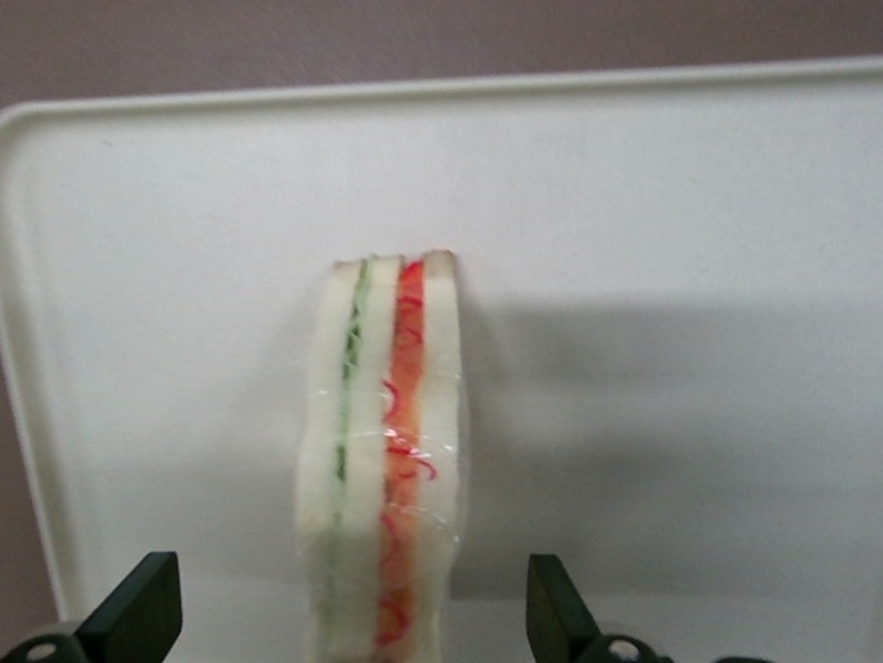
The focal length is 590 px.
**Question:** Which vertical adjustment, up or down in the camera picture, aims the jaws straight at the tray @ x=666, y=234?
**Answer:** up

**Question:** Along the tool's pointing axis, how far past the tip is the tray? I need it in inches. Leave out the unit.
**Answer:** 2.5

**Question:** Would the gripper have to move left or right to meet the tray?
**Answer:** right

